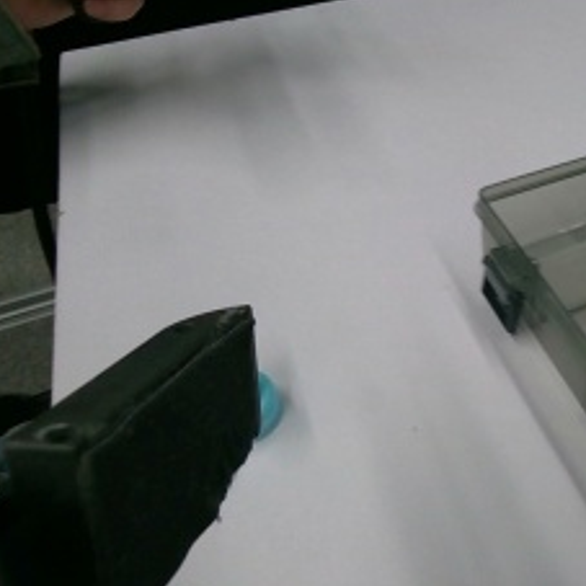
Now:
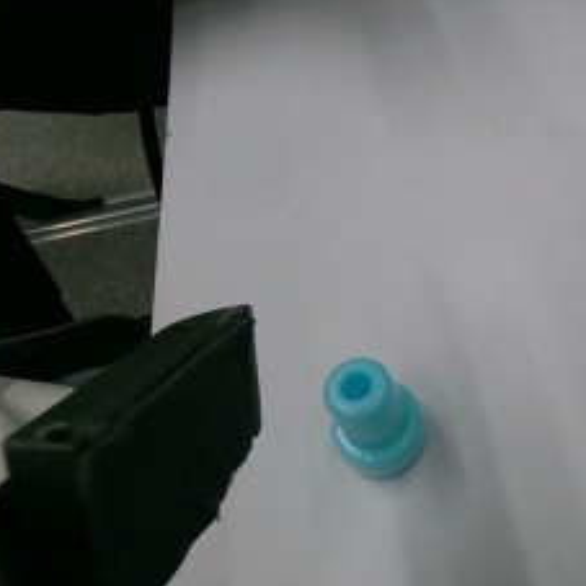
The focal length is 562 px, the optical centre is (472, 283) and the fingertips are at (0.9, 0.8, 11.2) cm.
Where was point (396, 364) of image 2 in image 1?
[261, 360]
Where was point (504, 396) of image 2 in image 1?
[341, 372]
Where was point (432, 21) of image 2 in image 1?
[289, 101]
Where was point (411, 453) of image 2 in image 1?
[271, 420]
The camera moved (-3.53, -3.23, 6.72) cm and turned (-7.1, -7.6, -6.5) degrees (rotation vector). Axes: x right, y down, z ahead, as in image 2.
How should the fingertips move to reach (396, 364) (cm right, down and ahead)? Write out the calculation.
Match in image 1: (261, 360)
Lens distortion: small
Without the rotation = (261, 360) rotated by (7.1, 7.6, 6.5) degrees = (340, 269)
Disparity in y = 269 - 364 = -95 px
Pixels from centre = 269 - 283 = -14 px
Depth = (focal length * move down - pixels from centre * move ahead) / disparity = (562 * (-3.23) - (-14) * 6.72) / (-95) = (-1815.26 - (-94.08)) / (-95) = -1721.18 / (-95) = 18.1 cm
Right of the camera = (x - centre x) * depth / focal length = (396 - 472) * 18.1 / 562 = -2.4 cm
Down from the camera = (y - centre y) * depth / focal length = (364 - 283) * 18.1 / 562 = 2.6 cm
Offset = (right, down, depth) - fingertips = (-2.4, 2.6, 18.1) - (0.9, 0.8, 11.2) = (-3.3, 1.8, 6.9) cm
Is that point where the fingertips would close? no
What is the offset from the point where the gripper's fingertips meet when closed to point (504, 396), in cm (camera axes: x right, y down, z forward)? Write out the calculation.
Match in image 1: (341, 372)
Lens distortion: small
Without the rotation = (341, 372) rotated by (7.1, 7.6, 6.5) degrees = (414, 290)
Disparity in y = 290 - 396 = -106 px
Pixels from centre = 290 - 283 = 7 px
Depth = (focal length * move down - pixels from centre * move ahead) / disparity = (562 * (-3.23) - 7 * 6.72) / (-106) = (-1815.26 - 47.04) / (-106) = -1862.3 / (-106) = 17.6 cm
Right of the camera = (x - centre x) * depth / focal length = (504 - 472) * 17.6 / 562 = 1.0 cm
Down from the camera = (y - centre y) * depth / focal length = (396 - 283) * 17.6 / 562 = 3.5 cm
Offset = (right, down, depth) - fingertips = (1.0, 3.5, 17.6) - (0.9, 0.8, 11.2) = (0.1, 2.7, 6.4) cm
Is that point where the fingertips would close? no
